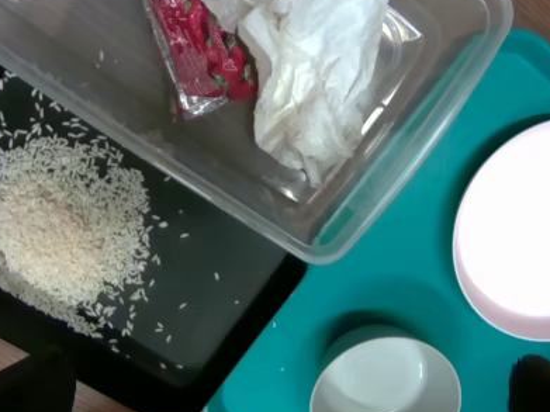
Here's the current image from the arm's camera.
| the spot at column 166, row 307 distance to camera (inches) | 15 |
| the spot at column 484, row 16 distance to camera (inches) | 10 |
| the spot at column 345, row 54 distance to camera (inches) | 12 |
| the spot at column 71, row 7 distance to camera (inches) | 13 |
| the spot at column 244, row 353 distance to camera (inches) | 15 |
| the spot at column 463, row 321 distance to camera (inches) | 15 |
